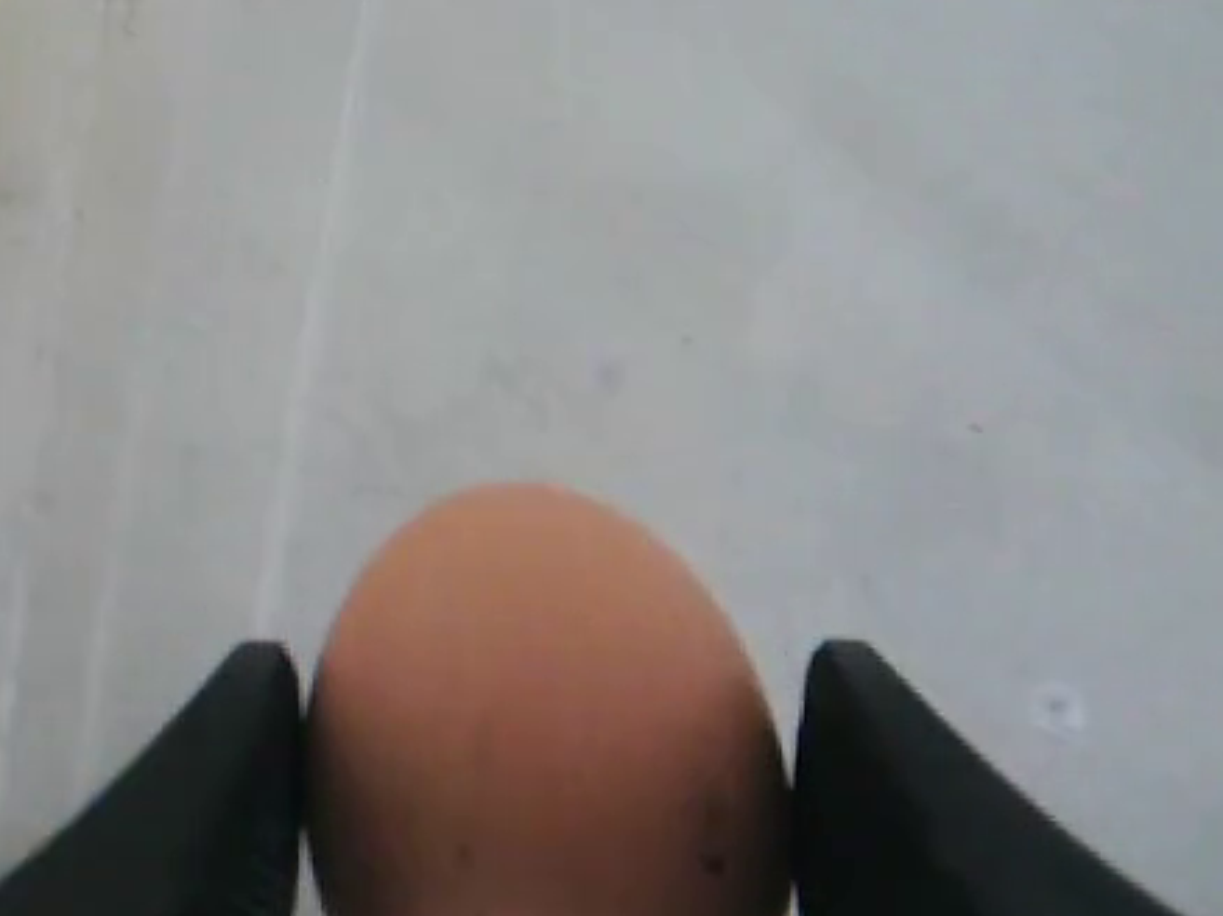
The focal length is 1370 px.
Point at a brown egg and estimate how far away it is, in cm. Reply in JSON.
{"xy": [548, 783], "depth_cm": 10.4}
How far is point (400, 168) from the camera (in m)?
0.20
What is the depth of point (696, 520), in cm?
20.4
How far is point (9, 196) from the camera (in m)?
0.21
